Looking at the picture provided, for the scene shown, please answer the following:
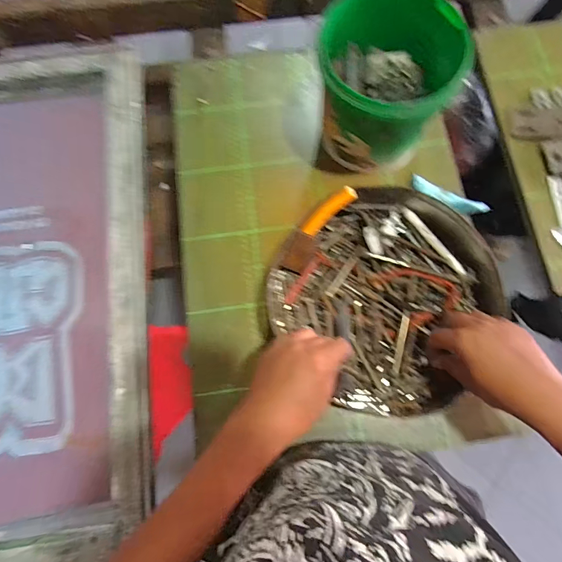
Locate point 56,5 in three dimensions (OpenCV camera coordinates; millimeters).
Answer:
(-336, -414, 549)

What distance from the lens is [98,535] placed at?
16.56 inches

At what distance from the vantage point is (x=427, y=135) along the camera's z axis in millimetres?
526

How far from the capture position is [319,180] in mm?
528

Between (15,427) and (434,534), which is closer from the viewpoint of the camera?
(434,534)

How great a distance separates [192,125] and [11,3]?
0.325m

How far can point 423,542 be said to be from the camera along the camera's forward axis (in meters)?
0.265

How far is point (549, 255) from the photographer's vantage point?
1.587 feet

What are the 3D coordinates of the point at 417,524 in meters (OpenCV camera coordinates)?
(0.102, 0.179, 0.280)

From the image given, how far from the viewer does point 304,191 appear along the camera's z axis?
0.528 metres

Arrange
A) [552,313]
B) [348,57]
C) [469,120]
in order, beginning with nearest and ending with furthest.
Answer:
1. [348,57]
2. [552,313]
3. [469,120]

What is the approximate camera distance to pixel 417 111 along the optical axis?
1.205 feet

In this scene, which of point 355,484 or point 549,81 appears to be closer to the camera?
point 355,484

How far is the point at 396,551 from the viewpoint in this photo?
0.839ft

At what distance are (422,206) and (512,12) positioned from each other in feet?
2.903

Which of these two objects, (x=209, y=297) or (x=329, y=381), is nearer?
(x=329, y=381)

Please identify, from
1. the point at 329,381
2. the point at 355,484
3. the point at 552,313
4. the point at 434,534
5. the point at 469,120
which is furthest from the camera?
the point at 469,120

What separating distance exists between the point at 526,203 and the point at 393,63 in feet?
0.881

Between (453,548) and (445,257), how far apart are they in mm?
310

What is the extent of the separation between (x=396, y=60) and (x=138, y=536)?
0.580 meters

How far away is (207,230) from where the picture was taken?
1.686ft

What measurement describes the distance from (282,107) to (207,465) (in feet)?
1.588

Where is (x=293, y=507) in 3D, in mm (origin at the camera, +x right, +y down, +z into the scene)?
(10, 180, 308)
